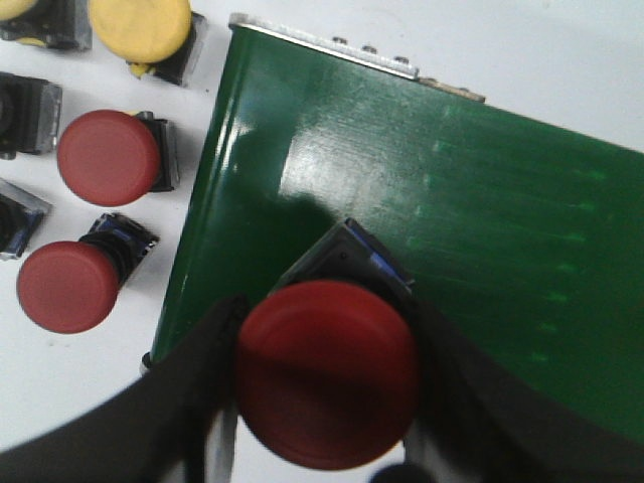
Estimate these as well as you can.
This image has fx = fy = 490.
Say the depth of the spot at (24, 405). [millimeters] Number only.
278
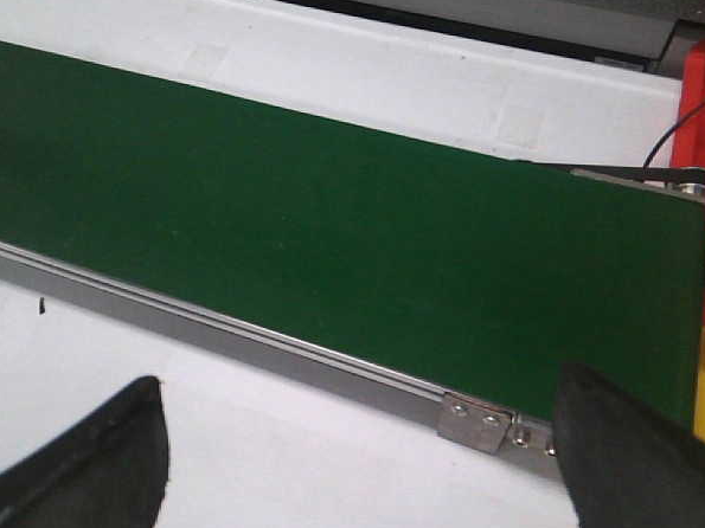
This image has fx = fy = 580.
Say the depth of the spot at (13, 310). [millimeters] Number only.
398
